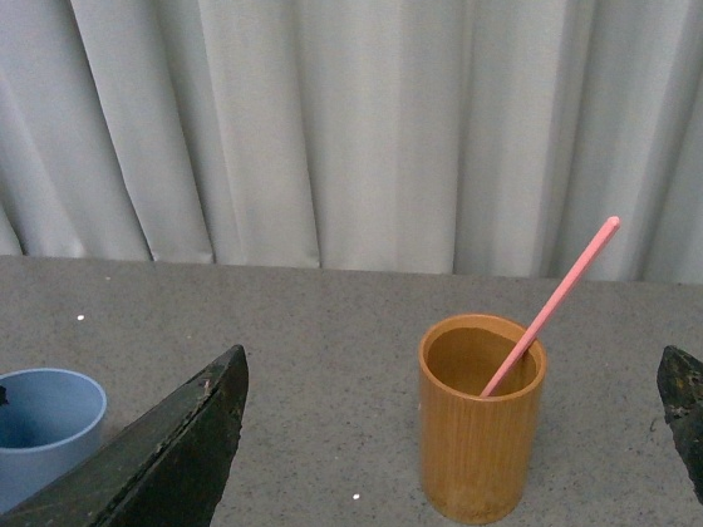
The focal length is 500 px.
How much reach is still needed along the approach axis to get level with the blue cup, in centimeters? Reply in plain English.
The along-axis distance from the fingertips to the blue cup works out to 16.8 centimetres.
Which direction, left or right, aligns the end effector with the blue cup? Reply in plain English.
To bring the tool in line with the blue cup, nudge it left.
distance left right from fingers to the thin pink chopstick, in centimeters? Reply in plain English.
The horizontal offset in the image from the tool tip to the thin pink chopstick is 11.1 centimetres to the right.
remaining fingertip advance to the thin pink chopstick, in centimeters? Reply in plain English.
To be level with the thin pink chopstick, the gripper must still advance 18.2 centimetres.
